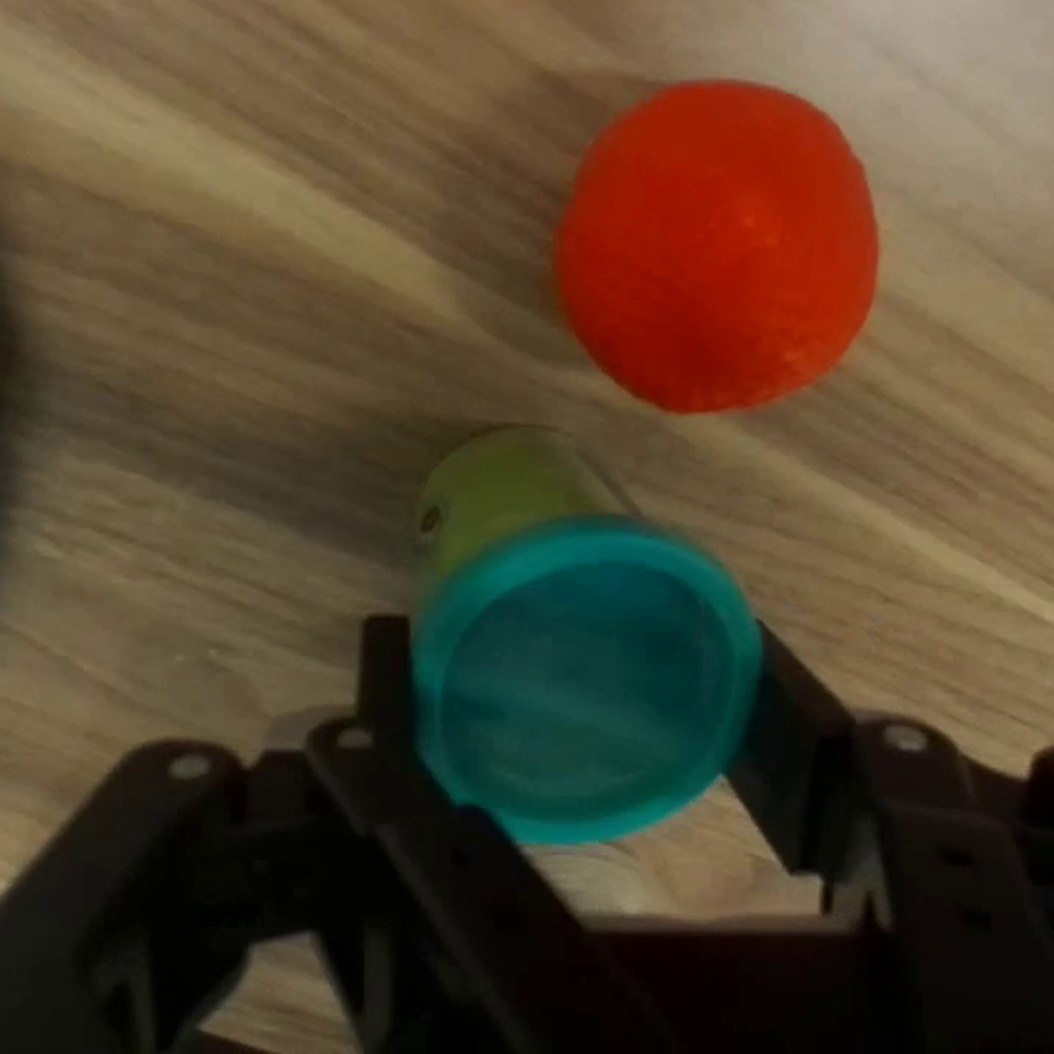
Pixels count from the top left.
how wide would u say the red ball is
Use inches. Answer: 1.6 inches
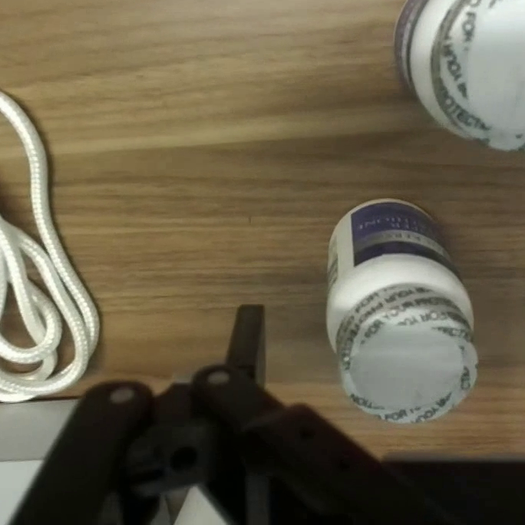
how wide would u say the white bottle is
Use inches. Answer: 1.7 inches
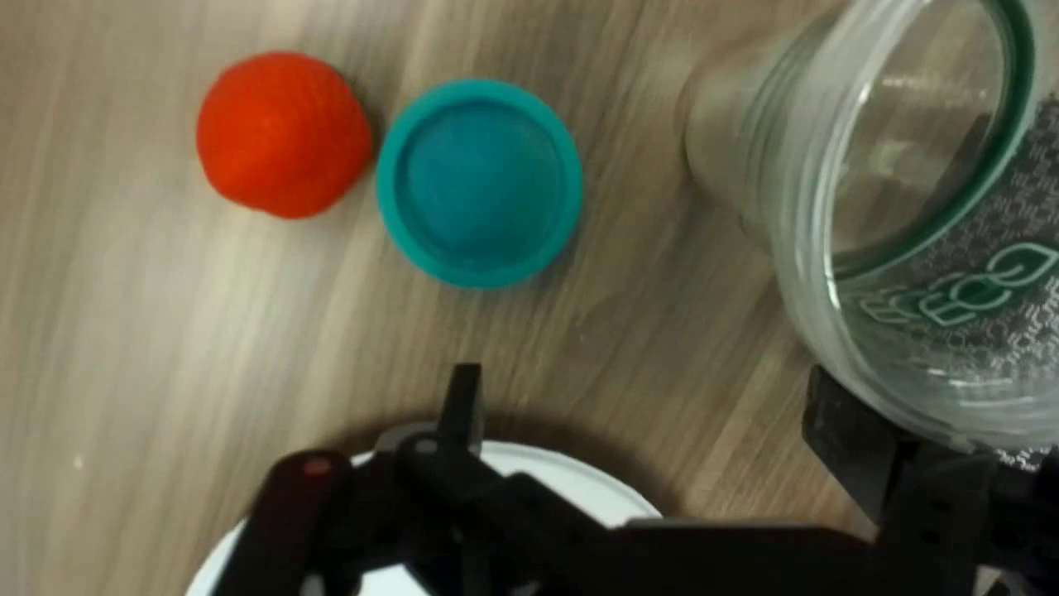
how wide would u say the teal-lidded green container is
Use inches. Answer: 2.0 inches
